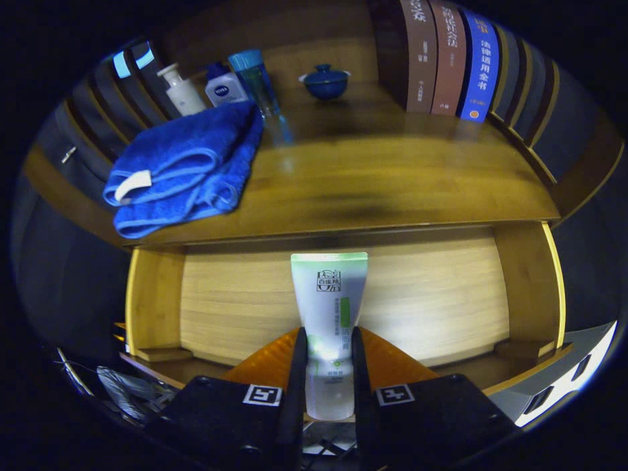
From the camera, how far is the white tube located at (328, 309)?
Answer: 123 mm.
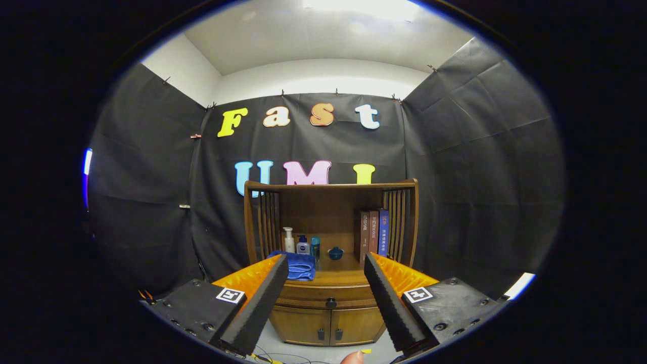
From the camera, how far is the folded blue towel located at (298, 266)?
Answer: 530 mm.
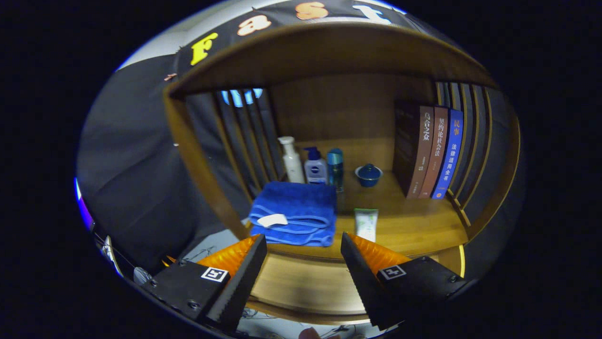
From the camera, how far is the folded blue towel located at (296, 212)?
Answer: 302 mm.
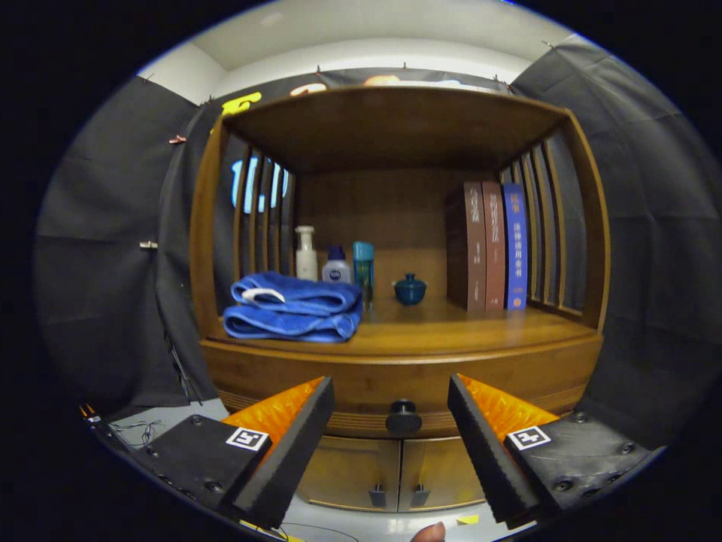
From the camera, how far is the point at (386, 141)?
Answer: 412 mm.
